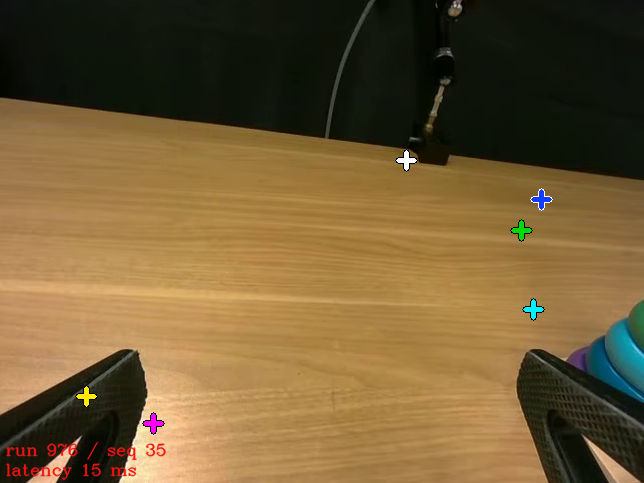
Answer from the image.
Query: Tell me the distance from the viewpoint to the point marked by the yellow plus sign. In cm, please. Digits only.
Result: 6.6
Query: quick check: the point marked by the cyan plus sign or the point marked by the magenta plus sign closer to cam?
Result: point marked by the magenta plus sign
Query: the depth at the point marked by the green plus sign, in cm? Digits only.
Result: 48.2
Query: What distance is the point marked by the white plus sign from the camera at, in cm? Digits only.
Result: 59.6
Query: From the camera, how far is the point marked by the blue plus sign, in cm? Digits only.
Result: 56.9
